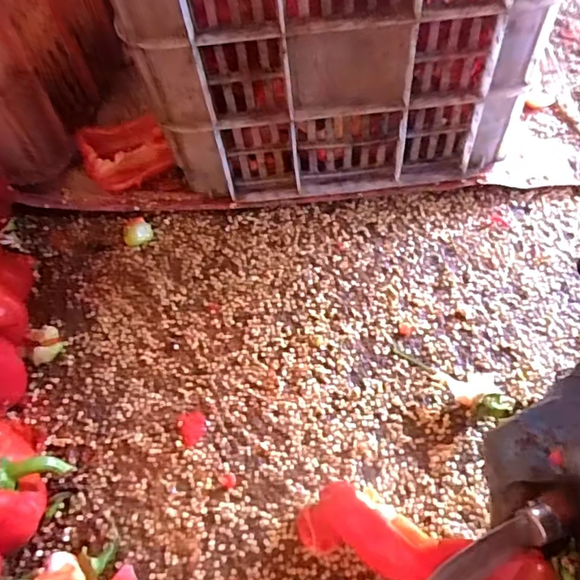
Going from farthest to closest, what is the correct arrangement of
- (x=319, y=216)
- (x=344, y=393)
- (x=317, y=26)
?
(x=319, y=216) > (x=344, y=393) > (x=317, y=26)

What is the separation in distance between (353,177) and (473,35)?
0.165 m

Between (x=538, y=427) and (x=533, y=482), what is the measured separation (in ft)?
0.085

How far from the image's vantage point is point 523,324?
46.2 cm

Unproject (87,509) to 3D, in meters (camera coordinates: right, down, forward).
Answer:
(-0.150, 0.163, 0.397)

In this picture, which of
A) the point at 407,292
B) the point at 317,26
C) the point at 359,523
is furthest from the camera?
the point at 407,292

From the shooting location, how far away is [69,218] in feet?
1.788

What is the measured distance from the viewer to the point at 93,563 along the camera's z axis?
36.2 cm

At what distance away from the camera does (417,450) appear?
408 millimetres

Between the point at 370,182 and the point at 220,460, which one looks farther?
the point at 370,182

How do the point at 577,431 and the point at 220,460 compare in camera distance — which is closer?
the point at 577,431

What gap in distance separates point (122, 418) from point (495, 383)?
30.7 cm

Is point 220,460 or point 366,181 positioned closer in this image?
point 220,460

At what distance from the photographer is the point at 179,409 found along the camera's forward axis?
1.433ft

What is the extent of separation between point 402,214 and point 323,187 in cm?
8.4

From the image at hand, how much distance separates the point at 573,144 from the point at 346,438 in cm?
40.4

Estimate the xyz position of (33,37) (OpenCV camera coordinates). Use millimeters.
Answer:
(-241, -237, 515)

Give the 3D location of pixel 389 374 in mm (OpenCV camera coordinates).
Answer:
(84, 72, 442)

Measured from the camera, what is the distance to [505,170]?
534mm

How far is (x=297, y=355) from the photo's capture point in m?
0.458

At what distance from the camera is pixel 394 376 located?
0.441 m

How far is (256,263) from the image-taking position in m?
0.512

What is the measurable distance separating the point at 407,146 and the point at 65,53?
360 millimetres
